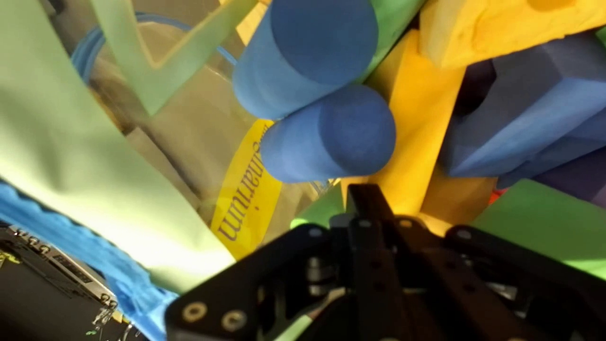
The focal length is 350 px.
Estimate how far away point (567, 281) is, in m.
0.10
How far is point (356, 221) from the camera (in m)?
0.13
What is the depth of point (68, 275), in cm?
209.5
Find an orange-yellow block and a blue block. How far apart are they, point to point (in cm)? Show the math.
Orange-yellow block: pixel (474, 30), depth ≈ 12.7 cm
Blue block: pixel (546, 96), depth ≈ 14.1 cm
Difference across the image ≈ 4.2 cm
Depth difference = 14.1 - 12.7 = 1.4 cm
Distance = √(difference across the image² + depth difference²) = √(4.2² + 1.4²) = 4.4 cm
